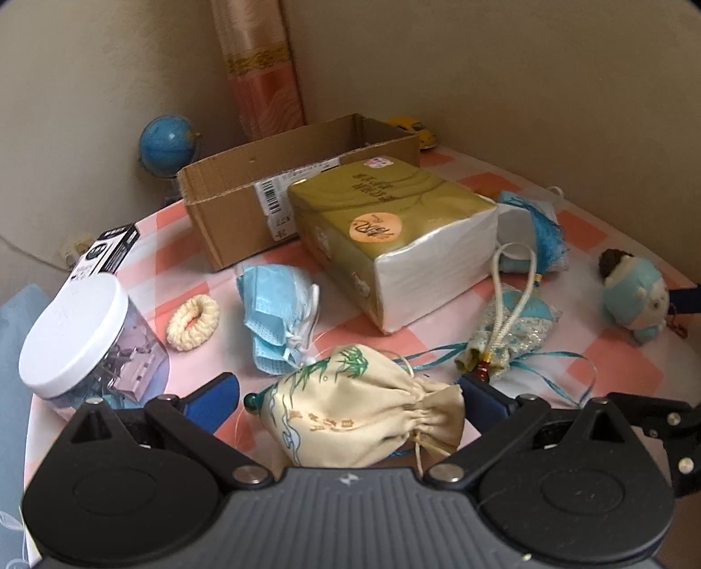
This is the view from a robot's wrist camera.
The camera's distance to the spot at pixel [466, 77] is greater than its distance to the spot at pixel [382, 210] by 0.157 metres.
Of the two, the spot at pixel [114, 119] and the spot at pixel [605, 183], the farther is the spot at pixel [114, 119].
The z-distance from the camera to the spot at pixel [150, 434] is 0.080 metres.
